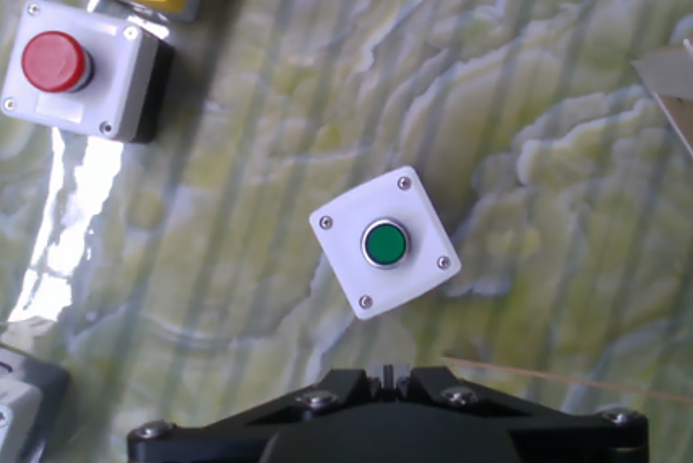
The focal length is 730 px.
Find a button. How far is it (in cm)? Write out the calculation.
Position in the image: (57, 60)
Edge pixels: (56, 31), (56, 91)
Size in the image = 91 - 31 = 60 px
True size ≈ 3.4 cm
Depth = focal length × true size / size in the image = 730 × 3.4 / 60 = 41.4 cm
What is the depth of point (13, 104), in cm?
43.7
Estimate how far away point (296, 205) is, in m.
0.504
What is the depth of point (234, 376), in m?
0.502
